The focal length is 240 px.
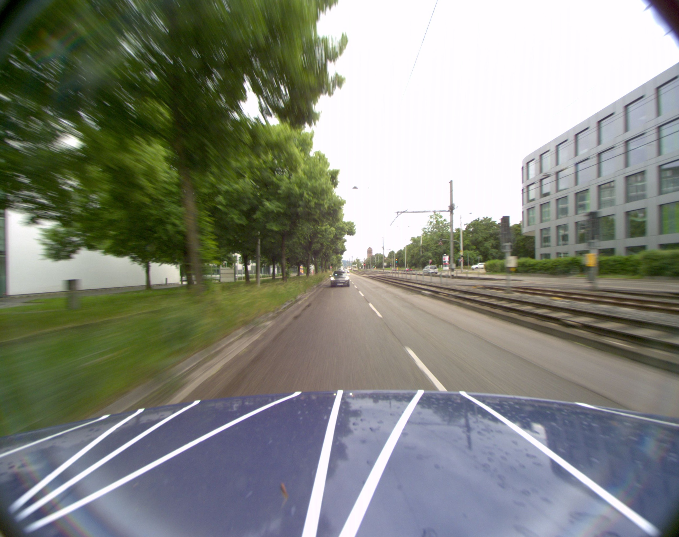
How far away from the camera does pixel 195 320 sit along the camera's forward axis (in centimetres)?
448

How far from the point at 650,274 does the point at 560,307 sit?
17797 mm

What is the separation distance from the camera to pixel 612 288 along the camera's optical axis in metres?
12.9

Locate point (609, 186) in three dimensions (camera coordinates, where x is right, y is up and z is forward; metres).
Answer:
(30.20, 9.46, 26.78)

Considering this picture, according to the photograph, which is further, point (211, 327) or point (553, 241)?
point (553, 241)

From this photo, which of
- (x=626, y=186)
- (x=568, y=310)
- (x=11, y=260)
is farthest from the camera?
(x=626, y=186)

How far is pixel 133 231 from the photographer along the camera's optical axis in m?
12.6

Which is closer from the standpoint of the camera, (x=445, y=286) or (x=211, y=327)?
(x=211, y=327)

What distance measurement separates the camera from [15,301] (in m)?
19.7

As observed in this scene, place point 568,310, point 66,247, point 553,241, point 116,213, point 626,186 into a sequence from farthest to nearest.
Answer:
point 553,241
point 626,186
point 66,247
point 116,213
point 568,310

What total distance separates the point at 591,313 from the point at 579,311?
0.30 m

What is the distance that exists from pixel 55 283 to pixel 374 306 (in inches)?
1360

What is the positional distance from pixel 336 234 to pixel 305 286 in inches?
345

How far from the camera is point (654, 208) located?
21.6 metres

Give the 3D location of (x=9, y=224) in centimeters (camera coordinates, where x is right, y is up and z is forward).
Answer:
(-3007, 422, 2164)

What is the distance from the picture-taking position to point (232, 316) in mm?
5643

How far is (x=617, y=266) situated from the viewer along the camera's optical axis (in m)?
20.3

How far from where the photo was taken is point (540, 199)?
34025 mm

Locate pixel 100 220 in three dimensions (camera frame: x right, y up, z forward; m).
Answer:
(-13.70, 2.89, 13.57)

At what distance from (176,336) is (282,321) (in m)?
4.32

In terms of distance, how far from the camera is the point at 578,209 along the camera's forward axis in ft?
95.1

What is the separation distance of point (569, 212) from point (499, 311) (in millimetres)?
32978
